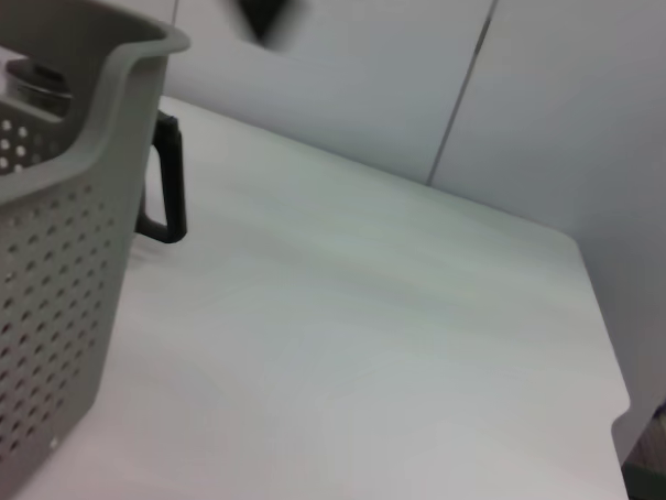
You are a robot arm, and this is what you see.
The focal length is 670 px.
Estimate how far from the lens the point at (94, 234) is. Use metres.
0.264 metres

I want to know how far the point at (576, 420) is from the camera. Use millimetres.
471 millimetres

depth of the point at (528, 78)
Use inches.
31.9 inches

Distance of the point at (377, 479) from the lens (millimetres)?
361 millimetres

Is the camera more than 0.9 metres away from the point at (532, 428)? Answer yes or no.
no

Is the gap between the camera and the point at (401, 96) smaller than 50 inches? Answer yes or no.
yes

